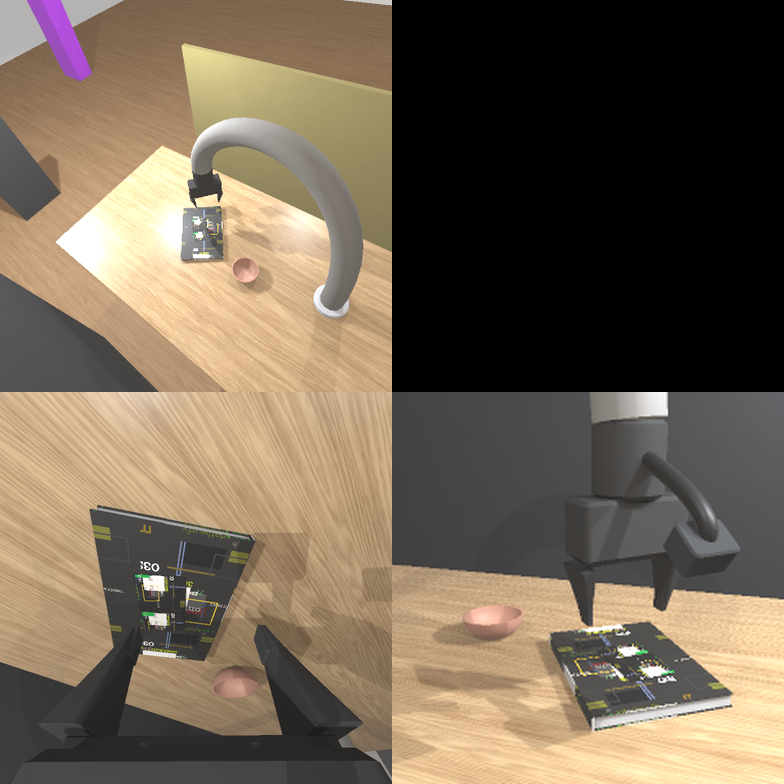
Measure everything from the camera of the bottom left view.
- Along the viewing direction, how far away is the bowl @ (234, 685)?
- 33.0 centimetres
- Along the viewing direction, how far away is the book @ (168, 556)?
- 16.0 centimetres
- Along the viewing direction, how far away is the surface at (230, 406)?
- 11.0 centimetres
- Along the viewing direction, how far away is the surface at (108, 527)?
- 14.4 centimetres
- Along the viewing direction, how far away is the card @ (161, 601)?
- 19.4 centimetres
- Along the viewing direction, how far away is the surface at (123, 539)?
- 15.0 centimetres
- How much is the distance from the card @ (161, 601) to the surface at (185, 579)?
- 4.2 centimetres
